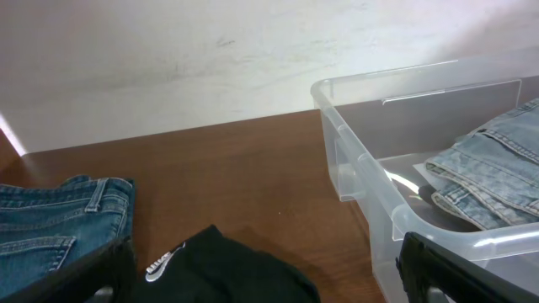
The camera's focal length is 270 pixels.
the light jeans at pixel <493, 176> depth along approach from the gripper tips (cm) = 18
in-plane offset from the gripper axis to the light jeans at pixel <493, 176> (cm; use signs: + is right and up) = [24, -8]
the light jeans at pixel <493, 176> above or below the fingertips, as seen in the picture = above
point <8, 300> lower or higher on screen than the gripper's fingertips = lower
